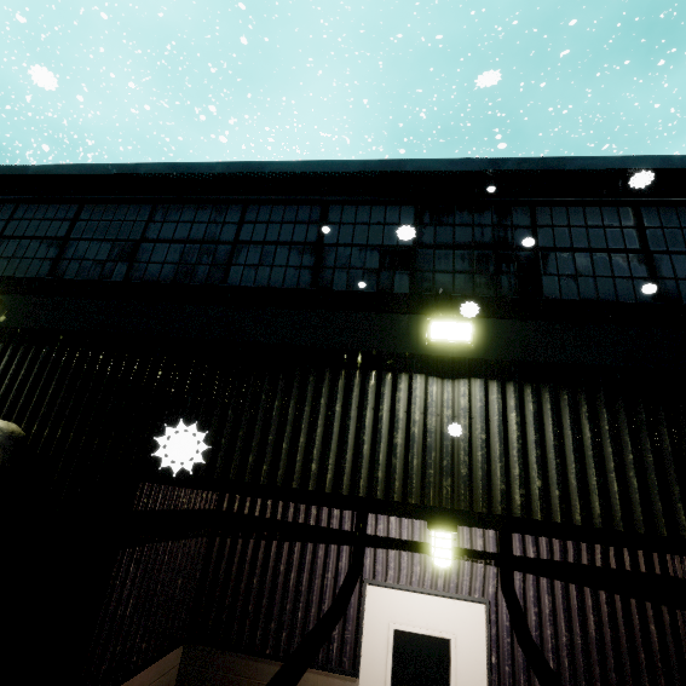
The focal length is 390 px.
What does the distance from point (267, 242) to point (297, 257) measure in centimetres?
50

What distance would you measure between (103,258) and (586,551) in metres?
7.62

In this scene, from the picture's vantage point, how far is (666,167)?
15.2 ft

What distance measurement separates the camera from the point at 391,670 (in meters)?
4.87

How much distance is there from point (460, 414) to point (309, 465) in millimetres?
1606

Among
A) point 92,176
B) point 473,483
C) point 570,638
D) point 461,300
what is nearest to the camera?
point 473,483

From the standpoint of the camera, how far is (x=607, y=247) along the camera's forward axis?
461 centimetres

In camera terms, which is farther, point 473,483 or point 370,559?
point 370,559

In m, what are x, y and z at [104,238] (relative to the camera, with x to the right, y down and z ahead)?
(-3.51, -1.54, 5.63)

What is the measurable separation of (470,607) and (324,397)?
341cm

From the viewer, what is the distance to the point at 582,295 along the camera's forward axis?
4413mm

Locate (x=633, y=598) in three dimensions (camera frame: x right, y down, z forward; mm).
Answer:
(3529, 3097, 4824)

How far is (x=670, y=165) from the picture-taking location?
461 cm

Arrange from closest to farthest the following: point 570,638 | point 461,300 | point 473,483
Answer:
point 473,483 < point 461,300 < point 570,638

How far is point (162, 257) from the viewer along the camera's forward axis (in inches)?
211

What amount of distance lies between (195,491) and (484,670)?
164 inches

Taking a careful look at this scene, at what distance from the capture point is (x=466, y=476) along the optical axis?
371 cm

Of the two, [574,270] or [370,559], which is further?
[370,559]

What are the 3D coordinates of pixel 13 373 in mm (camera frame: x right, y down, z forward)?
(-4068, 369, 4751)

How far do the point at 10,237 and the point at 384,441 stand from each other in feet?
21.1

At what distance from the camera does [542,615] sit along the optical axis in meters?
4.86

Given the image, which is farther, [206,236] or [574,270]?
[206,236]

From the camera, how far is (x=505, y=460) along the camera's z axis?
12.2 feet
